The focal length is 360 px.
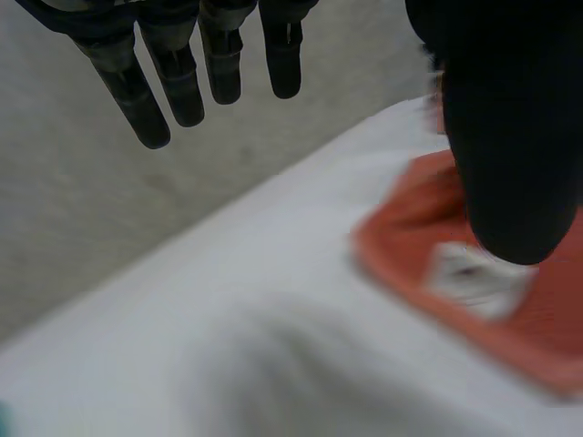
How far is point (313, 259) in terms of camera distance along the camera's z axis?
0.340m

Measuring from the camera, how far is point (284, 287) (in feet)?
1.044

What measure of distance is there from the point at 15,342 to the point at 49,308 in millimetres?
61

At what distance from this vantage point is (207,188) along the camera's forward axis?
2.256ft

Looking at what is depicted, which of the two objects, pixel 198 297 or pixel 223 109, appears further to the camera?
pixel 223 109

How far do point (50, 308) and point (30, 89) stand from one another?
0.335m

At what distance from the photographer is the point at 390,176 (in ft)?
1.474

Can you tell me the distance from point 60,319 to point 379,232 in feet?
1.618

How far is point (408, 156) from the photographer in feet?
1.599

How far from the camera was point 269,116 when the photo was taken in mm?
749

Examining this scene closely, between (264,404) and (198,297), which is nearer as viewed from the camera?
(264,404)

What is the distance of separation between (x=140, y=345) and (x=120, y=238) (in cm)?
32.4

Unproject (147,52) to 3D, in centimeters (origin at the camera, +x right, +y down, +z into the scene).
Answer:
(-24.9, -29.0, 60.7)

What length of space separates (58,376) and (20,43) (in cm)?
47.6

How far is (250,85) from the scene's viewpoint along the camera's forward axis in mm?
722

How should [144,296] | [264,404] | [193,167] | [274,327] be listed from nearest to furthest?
[264,404] → [274,327] → [144,296] → [193,167]

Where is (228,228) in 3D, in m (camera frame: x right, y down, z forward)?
(-0.100, 0.012, 0.559)

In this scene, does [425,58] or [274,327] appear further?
[425,58]

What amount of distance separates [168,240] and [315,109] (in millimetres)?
433

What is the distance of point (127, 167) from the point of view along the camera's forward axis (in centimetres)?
60.8

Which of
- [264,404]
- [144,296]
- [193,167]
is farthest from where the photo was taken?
[193,167]

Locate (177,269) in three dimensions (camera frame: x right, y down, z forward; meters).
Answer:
(-0.157, 0.066, 0.486)

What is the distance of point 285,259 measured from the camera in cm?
36.5
